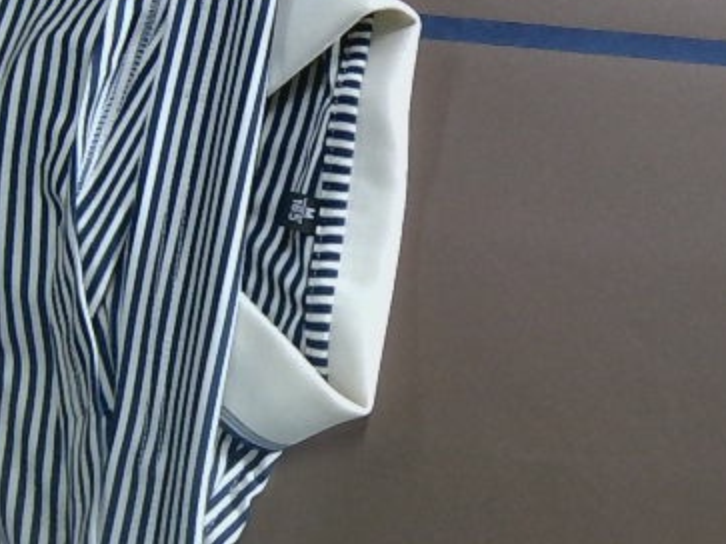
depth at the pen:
Not in frame
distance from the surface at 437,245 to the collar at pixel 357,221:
3.2 centimetres
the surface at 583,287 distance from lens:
33.8 centimetres
